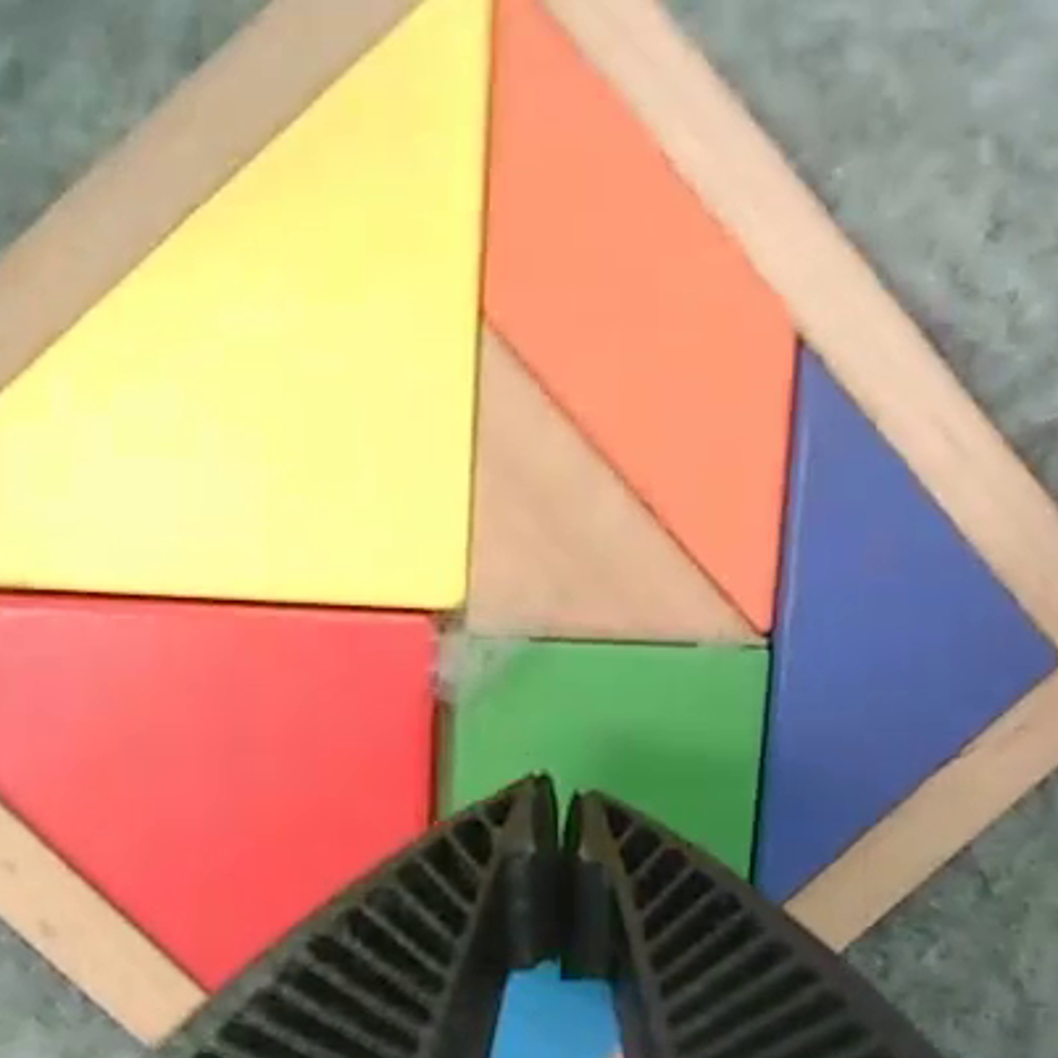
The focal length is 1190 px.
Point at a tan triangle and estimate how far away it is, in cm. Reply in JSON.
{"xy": [575, 559], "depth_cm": 14.5}
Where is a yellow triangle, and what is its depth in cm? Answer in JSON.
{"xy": [246, 427], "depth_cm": 14.1}
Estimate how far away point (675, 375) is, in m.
0.143
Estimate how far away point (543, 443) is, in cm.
14.3
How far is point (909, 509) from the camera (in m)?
0.147
